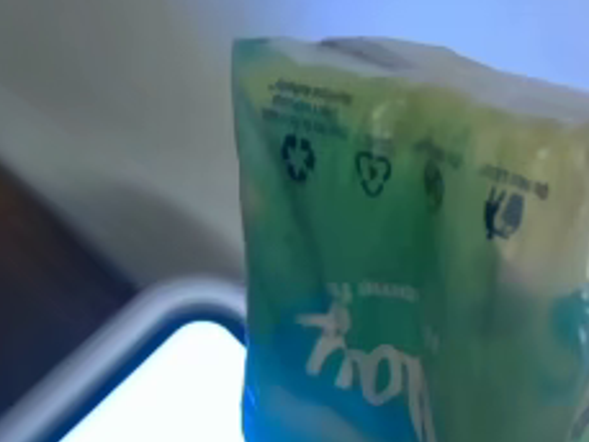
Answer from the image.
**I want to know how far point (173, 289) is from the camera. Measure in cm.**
The camera is 24.4 centimetres from point (173, 289).

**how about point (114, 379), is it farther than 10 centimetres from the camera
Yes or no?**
Yes

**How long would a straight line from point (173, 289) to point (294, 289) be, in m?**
0.143 metres

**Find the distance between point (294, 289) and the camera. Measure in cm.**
About 10.5 centimetres.

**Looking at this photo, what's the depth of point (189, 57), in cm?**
25.2 centimetres from the camera.

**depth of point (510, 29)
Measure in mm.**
The depth is 191 millimetres.

